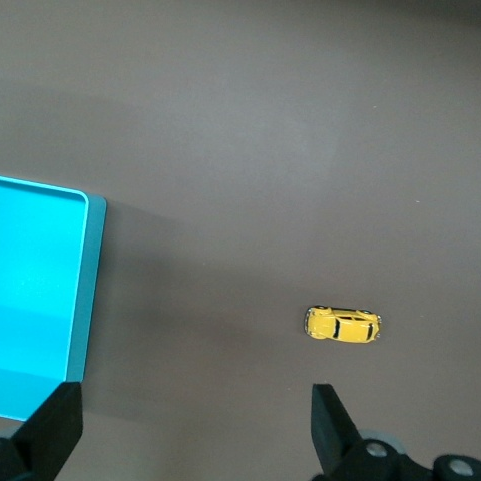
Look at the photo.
Q1. From the camera, how far is the yellow beetle car, in metres? Leave out the unit.
A1. 0.561

Q2. Along the viewing direction, how far away is the blue bin, in metres? Leave out the unit.
A2. 0.593

Q3. The yellow beetle car — how wide is it in reality, in metres? Leave out the unit.
A3. 0.046

Q4. What's your best estimate of how long the yellow beetle car is, in metres? Leave out the unit.
A4. 0.108

